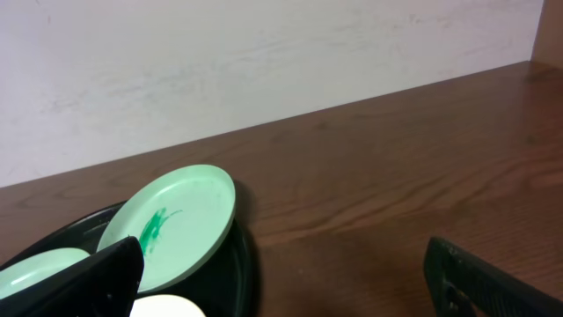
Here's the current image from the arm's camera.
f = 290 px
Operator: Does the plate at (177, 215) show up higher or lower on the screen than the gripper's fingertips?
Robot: In the picture, the plate at (177, 215) appears higher than the gripper's fingertips.
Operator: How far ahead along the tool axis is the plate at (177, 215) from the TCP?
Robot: Roughly 23.6 cm.
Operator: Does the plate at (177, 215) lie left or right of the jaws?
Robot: Left, no doubt.
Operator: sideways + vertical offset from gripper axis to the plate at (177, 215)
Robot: Move 13.5 cm to the left and 15.4 cm down.
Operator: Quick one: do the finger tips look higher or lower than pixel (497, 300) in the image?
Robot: The finger tips are higher in the image.
